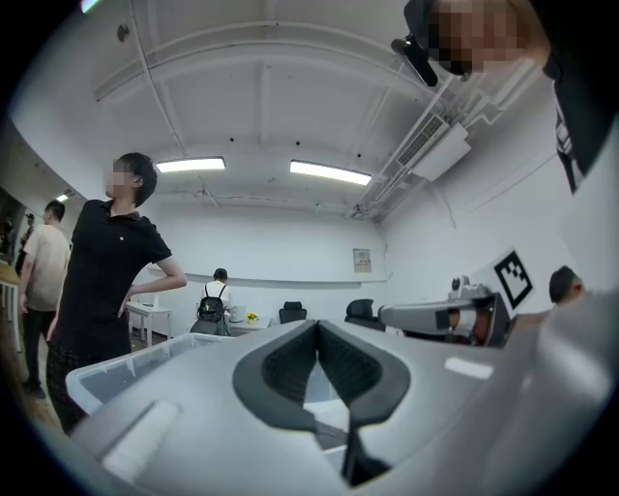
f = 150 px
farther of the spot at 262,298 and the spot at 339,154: spot at 262,298
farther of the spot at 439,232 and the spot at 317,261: spot at 317,261
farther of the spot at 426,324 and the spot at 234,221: spot at 234,221
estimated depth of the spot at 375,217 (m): 3.41
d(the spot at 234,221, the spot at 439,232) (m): 3.87
